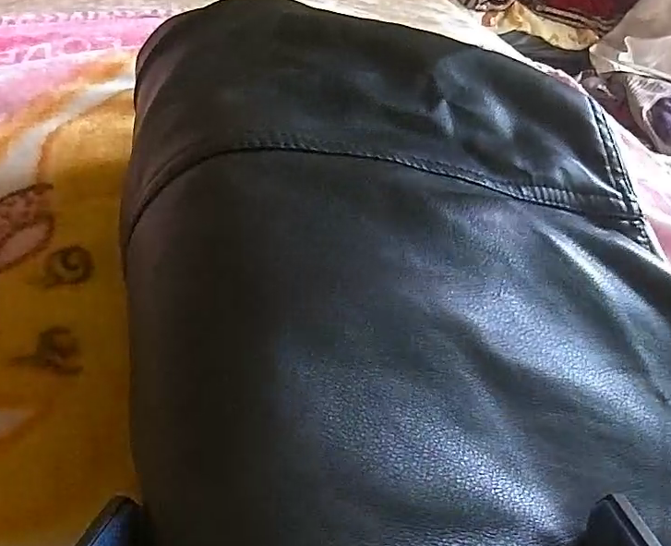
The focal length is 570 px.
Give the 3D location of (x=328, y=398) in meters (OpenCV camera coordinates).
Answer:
(-0.002, 0.024, 0.110)

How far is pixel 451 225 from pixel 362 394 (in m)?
0.066

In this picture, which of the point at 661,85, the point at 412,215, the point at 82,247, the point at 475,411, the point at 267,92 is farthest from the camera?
the point at 661,85

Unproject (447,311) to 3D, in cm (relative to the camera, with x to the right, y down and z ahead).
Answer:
(2.7, 0.9, 13.5)

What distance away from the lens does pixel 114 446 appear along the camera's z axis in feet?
0.582

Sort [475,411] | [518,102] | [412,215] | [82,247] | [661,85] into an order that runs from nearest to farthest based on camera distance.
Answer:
1. [475,411]
2. [412,215]
3. [518,102]
4. [82,247]
5. [661,85]

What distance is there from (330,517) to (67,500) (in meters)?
0.110

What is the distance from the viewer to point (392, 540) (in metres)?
0.092

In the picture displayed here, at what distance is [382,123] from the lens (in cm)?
18.8

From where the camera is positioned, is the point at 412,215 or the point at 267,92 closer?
the point at 412,215

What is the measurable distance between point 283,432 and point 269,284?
3.6 centimetres

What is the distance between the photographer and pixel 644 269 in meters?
0.167

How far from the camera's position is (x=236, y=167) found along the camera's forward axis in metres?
0.155

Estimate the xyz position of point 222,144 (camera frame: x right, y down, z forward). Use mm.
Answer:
(-33, -38, 164)

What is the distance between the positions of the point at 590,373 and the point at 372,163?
87 mm

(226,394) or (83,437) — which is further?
(83,437)

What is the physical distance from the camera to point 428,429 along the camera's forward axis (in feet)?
0.365

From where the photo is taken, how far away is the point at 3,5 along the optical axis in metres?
0.593

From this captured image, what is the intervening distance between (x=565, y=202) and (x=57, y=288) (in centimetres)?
20.7

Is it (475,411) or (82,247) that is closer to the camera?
(475,411)

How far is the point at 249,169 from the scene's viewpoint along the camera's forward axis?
0.155m

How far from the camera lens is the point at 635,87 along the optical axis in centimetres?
135.8

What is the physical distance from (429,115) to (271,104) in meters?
0.056
